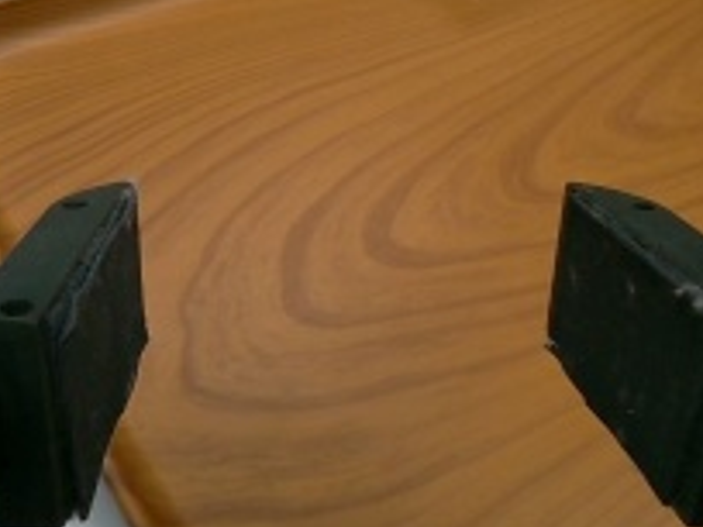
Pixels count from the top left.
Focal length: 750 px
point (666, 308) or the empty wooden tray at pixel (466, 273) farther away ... The empty wooden tray at pixel (466, 273).
